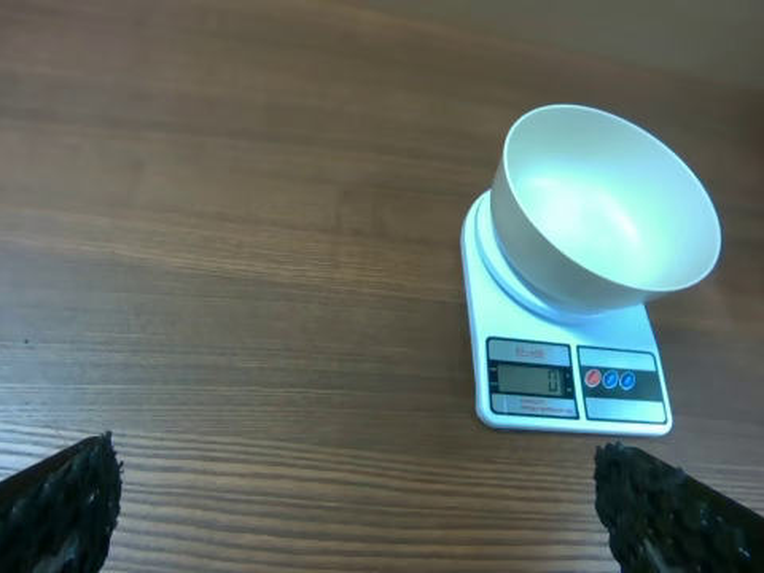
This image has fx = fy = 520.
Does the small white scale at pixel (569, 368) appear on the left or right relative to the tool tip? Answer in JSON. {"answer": "right"}
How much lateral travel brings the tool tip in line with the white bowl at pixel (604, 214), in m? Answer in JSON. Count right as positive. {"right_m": 0.195}
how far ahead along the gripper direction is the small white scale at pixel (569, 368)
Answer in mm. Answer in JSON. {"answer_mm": 242}
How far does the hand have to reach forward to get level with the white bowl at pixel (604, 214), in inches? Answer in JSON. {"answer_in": 13.5}
